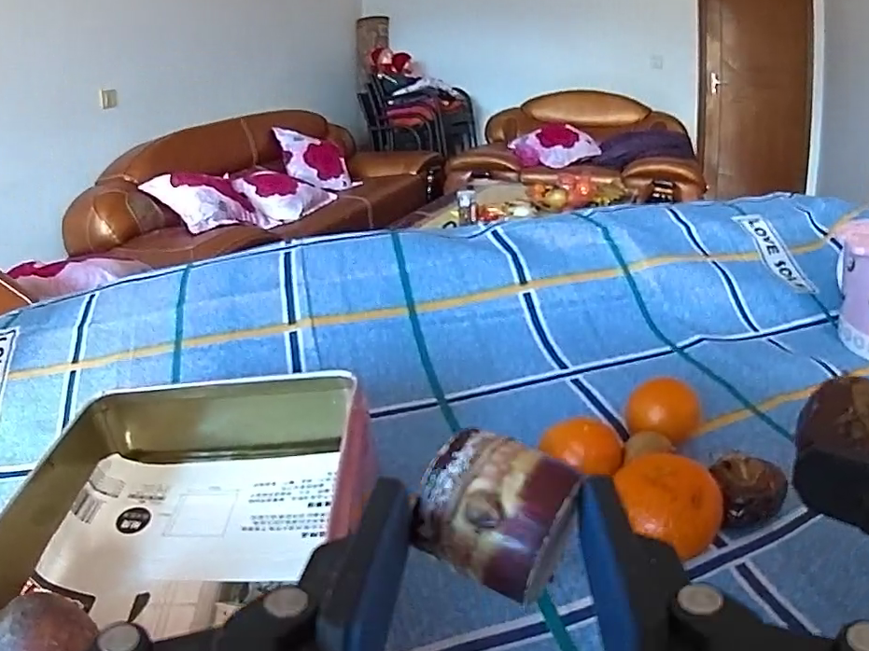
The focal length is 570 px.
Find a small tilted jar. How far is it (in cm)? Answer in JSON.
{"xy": [497, 517], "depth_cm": 11.0}
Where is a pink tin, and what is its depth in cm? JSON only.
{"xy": [156, 459], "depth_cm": 26.5}
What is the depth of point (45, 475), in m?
0.19
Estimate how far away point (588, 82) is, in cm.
377.8
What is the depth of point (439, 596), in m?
0.20
